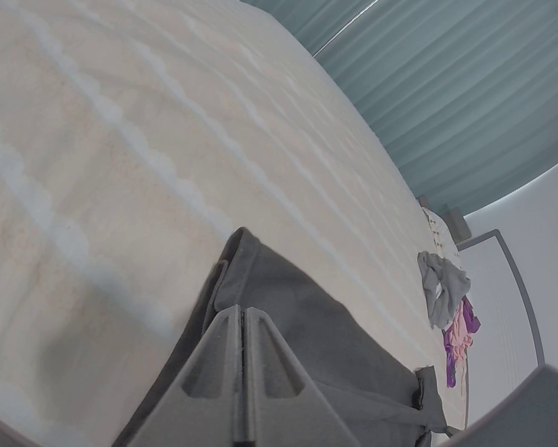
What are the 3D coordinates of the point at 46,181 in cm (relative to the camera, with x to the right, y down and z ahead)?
(-11.9, -1.9, 7.3)

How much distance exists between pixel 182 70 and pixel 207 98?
44 mm

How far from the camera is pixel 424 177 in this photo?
1.595m

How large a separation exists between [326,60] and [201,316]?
1.636m

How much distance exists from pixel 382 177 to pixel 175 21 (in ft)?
2.274

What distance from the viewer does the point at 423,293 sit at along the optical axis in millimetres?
546

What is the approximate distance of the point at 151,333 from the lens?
0.094m

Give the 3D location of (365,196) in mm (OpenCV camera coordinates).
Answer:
(179, -54, 442)

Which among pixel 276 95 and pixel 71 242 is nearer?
pixel 71 242

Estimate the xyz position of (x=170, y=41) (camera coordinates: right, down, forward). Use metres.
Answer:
(-0.124, -0.217, 0.187)

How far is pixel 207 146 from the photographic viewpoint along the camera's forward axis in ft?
0.565

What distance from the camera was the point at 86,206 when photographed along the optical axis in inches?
3.46

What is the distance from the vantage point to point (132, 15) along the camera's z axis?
0.504ft

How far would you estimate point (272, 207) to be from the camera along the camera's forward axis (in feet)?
0.673

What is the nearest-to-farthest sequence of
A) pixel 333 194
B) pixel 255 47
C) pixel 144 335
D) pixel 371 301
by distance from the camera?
pixel 144 335, pixel 371 301, pixel 333 194, pixel 255 47

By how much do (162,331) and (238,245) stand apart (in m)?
0.078

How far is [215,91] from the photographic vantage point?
0.212 m

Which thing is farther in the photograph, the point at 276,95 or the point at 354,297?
the point at 276,95

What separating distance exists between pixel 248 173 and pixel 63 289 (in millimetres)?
167

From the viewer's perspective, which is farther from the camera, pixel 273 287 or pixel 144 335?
pixel 273 287

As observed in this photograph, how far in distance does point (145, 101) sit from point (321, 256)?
223 mm

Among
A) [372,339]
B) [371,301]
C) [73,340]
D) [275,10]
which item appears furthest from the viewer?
[275,10]

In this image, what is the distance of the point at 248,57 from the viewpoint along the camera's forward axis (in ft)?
1.077
